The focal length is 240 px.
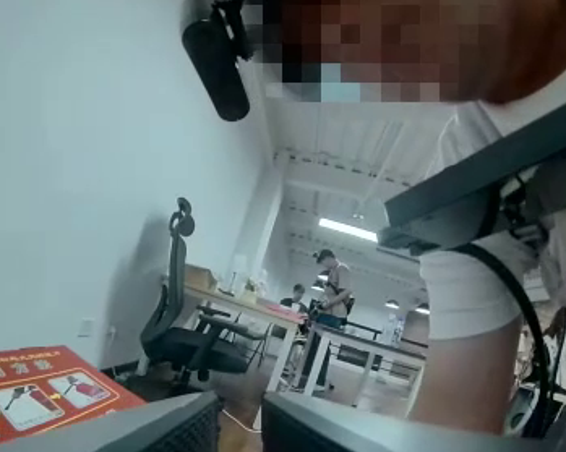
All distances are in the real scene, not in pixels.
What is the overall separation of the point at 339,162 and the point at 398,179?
26.15 inches

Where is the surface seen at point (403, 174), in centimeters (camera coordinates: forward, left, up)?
(258.8, -127.7, 58.1)

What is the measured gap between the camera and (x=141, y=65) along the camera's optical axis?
889mm

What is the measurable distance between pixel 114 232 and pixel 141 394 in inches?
33.51

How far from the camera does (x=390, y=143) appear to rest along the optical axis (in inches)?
90.42

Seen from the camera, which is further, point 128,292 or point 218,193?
point 218,193

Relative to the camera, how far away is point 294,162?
117.83 inches

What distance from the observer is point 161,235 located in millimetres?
1263

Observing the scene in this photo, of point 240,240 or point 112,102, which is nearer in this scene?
point 112,102

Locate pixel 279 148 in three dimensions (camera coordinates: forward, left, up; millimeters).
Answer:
(2889, 28, 908)

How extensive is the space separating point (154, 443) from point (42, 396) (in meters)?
0.236

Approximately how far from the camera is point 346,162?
2.777m

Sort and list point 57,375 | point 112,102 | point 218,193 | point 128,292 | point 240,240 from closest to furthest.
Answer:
1. point 57,375
2. point 112,102
3. point 128,292
4. point 218,193
5. point 240,240

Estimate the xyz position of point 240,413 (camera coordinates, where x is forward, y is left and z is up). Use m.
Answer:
(1.169, 0.229, -1.110)

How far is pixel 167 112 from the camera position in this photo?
1125 millimetres

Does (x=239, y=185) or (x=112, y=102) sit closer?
(x=112, y=102)

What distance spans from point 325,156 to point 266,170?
670 millimetres

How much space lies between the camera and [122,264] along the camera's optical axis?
998 millimetres

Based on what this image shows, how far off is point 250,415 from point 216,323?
79.0 cm

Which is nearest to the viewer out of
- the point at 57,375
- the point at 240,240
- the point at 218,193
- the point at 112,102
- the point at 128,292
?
the point at 57,375

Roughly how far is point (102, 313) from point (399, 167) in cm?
279.9

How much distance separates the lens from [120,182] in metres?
0.929

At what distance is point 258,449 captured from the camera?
867 mm
